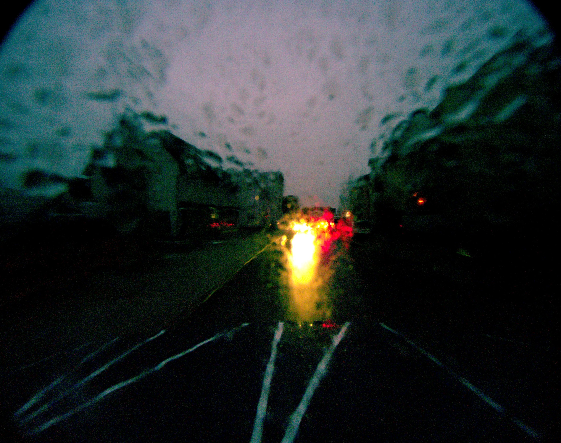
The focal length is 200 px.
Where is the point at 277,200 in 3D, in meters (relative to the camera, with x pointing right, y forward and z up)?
(-0.85, 42.44, 5.02)

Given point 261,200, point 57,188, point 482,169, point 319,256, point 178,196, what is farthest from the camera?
point 57,188

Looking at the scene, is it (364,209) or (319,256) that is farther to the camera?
(364,209)

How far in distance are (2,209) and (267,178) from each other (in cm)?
3516

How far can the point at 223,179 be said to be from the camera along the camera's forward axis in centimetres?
2774

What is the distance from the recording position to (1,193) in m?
8.27

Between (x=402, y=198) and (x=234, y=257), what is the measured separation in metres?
16.0

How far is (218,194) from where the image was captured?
26471 millimetres

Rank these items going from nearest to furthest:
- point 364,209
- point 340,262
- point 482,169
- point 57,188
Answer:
point 340,262
point 482,169
point 364,209
point 57,188

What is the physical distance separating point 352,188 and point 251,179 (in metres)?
21.1

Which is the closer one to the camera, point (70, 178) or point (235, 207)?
point (235, 207)

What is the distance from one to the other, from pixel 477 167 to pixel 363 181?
19383 mm

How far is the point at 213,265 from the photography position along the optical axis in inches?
301

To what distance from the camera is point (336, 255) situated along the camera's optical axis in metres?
10.3

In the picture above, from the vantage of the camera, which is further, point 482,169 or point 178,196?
point 178,196

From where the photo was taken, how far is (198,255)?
10.1 metres

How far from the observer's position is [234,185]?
99.1 ft

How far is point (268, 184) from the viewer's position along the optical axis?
40711mm

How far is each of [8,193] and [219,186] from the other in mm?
19009

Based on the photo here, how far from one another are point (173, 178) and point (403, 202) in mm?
21688

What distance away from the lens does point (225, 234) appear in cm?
2449

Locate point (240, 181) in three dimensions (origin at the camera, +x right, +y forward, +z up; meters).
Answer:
(-8.10, 38.72, 8.36)

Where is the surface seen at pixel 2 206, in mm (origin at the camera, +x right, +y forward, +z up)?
(-11796, 8315, 720)
